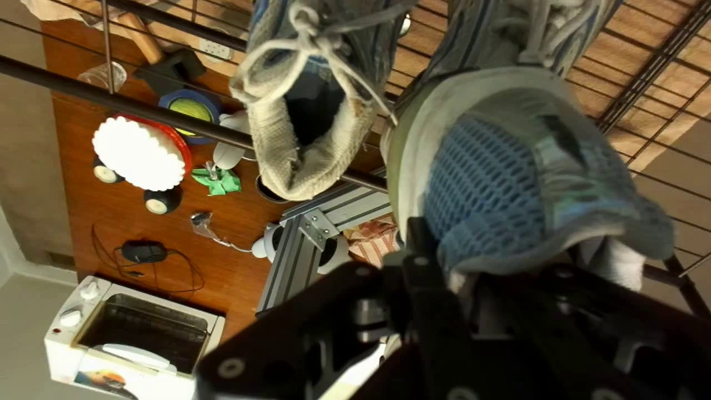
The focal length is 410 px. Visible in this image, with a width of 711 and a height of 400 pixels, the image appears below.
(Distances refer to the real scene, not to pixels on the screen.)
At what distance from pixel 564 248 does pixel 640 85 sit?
1.846 ft

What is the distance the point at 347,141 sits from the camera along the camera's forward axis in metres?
0.261

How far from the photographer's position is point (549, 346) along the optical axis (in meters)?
0.084

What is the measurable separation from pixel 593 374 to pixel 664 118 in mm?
613

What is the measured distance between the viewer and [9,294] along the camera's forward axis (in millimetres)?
2228

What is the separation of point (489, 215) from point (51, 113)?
1.964 m

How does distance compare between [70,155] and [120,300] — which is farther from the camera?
[120,300]

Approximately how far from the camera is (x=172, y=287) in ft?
3.459

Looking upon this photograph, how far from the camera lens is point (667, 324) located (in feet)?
0.320

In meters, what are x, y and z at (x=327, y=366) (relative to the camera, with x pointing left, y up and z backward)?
(0.008, -0.043, -0.105)

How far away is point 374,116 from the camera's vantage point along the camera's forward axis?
0.244 m

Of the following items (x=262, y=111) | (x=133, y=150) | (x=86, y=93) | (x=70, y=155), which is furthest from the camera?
(x=70, y=155)

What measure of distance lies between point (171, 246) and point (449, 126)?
0.932 meters

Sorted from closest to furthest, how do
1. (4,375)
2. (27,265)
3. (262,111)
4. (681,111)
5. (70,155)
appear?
(262,111) → (681,111) → (70,155) → (4,375) → (27,265)

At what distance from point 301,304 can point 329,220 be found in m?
0.706

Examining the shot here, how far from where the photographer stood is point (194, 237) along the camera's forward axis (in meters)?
0.922

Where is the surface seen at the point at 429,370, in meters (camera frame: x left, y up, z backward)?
(-0.013, -0.031, -0.075)

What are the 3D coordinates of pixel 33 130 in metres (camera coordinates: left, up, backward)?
(1.336, 0.294, -1.677)

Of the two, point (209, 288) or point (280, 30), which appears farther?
point (209, 288)

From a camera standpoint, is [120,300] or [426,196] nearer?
[426,196]

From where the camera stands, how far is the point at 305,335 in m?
0.094

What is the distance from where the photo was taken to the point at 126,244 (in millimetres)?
955

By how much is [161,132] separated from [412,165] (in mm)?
631
